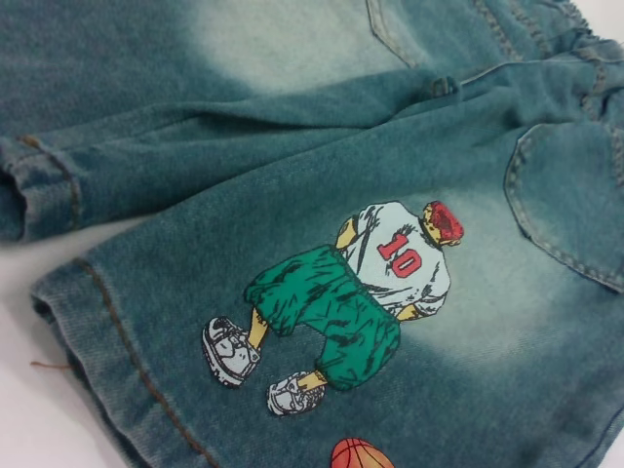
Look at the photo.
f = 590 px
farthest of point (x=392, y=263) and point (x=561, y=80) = Point (x=561, y=80).
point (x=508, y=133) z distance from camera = 14.3 inches.
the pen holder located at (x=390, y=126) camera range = No pen holder in this image.
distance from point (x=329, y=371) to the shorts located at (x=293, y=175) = 3.1 inches.
